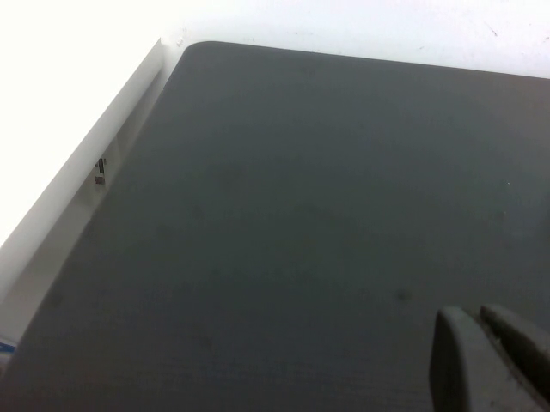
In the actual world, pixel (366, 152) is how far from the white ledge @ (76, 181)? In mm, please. 238 millimetres
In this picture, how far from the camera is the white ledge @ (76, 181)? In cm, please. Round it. 42 centimetres
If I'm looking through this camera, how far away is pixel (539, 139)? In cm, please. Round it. 47 centimetres
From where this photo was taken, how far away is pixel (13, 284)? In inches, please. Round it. 13 inches
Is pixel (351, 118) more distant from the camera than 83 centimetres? no
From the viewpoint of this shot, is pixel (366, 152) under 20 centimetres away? no
